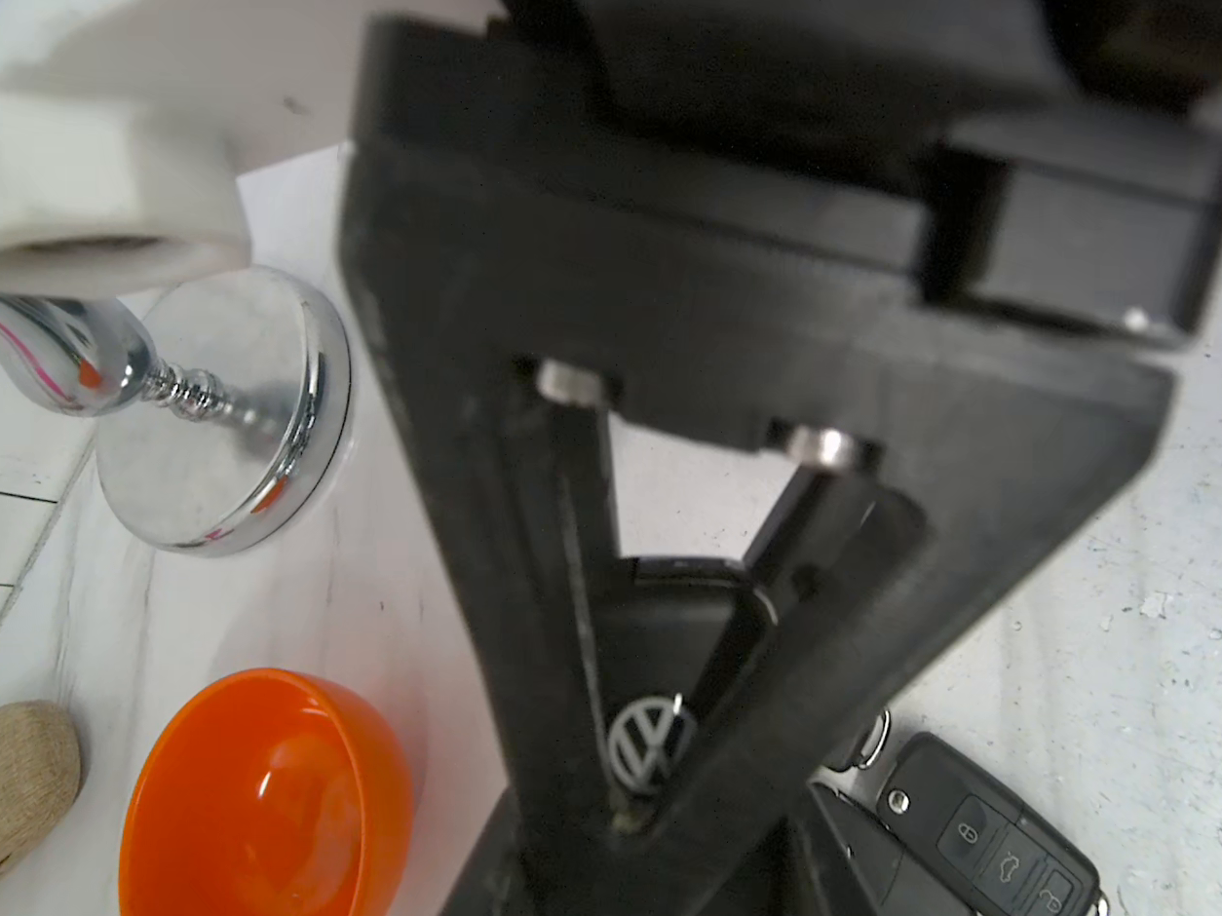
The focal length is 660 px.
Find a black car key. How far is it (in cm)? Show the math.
Location: (961, 821)
Edge pixels: (957, 894), (1030, 809)
Apparent size = √((1030 − 957)² + (894 − 809)²) = 112 px
Physical size ≈ 3.3 cm
Depth = focal length × physical size ÷ apparent size = 660 × 3.3 ÷ 112 = 19.4 cm
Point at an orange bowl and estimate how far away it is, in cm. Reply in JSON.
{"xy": [266, 834], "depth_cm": 26.5}
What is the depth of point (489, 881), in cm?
7.5
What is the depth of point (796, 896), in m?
0.077
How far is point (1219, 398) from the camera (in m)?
0.224
